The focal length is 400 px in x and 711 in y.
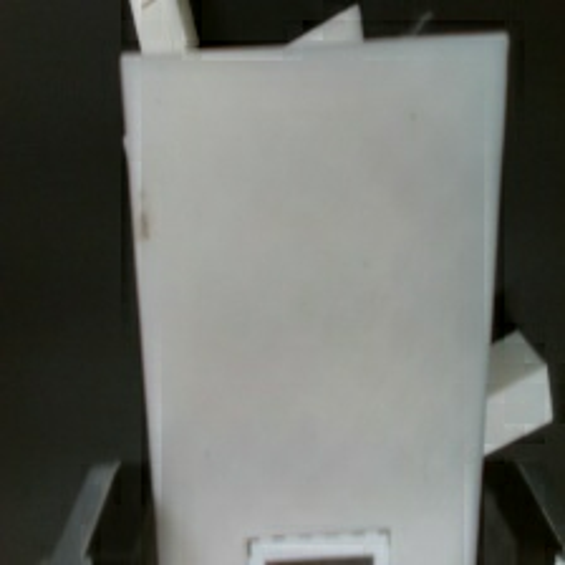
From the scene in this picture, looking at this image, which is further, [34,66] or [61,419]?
[61,419]

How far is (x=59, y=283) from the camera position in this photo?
24.3 centimetres

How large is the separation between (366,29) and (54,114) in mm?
178

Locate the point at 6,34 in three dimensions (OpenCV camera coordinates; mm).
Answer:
(-156, -76, 220)

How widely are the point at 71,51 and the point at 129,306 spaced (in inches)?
3.43

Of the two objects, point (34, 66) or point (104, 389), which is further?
point (104, 389)

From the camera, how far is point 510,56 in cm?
22.1

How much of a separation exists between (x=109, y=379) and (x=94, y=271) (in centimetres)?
4.0

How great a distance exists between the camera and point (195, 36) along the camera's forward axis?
0.219 m

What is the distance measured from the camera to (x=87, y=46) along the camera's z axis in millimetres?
221

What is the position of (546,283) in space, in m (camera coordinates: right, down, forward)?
(0.157, 0.002, 0.243)

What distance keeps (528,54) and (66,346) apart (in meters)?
0.288

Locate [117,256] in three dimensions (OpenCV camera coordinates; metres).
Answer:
(-0.102, -0.007, 0.241)

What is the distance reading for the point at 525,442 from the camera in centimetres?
26.1

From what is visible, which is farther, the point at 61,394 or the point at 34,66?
the point at 61,394

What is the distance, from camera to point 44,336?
24.9cm

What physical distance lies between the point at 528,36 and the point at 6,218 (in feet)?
1.000

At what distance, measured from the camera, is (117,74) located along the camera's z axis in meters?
0.224

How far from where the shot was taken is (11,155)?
0.759ft

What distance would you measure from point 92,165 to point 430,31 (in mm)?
196

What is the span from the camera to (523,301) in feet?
0.802
